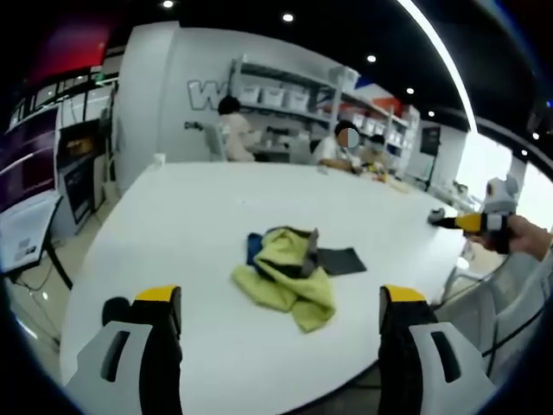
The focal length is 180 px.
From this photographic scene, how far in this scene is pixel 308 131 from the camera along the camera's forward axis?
2.959m

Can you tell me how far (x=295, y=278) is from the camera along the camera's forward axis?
30.4 centimetres

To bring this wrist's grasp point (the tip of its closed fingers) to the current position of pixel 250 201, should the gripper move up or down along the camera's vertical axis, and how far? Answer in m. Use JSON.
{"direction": "up", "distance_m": 0.075}

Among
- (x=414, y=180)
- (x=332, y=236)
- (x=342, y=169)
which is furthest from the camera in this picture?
(x=414, y=180)

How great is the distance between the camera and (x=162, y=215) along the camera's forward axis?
47.2cm

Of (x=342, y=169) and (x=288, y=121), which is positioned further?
(x=288, y=121)

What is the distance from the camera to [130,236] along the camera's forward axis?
0.355 metres

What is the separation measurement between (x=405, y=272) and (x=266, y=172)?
0.847m

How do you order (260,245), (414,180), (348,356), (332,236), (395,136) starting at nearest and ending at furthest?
1. (348,356)
2. (260,245)
3. (332,236)
4. (414,180)
5. (395,136)

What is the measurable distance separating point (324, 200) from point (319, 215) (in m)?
0.163

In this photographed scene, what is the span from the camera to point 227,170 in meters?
0.961

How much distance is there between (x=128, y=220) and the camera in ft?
1.343

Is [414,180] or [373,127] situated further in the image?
[373,127]

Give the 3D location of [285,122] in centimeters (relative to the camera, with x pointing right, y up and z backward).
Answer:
(8.3, 142.9, -285.6)

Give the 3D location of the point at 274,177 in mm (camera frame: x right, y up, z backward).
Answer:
(-33, 157, -956)

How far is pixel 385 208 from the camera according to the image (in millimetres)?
820

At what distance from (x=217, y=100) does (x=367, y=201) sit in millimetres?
2499

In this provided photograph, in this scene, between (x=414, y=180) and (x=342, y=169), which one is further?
(x=414, y=180)

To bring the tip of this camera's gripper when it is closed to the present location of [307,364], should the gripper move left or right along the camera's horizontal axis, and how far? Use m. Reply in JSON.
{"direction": "right", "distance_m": 0.041}

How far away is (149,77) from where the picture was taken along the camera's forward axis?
1.477 meters

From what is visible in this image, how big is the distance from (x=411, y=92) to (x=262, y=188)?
15.610 ft

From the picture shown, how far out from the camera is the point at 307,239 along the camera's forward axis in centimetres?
42.2

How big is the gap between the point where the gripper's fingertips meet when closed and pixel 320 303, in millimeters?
195

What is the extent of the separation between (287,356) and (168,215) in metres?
0.483

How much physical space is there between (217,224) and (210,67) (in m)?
2.695

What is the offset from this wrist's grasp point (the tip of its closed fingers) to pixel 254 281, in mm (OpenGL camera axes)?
(-47, -89, -203)

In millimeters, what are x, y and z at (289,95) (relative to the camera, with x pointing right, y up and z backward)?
(111, 1475, -2103)
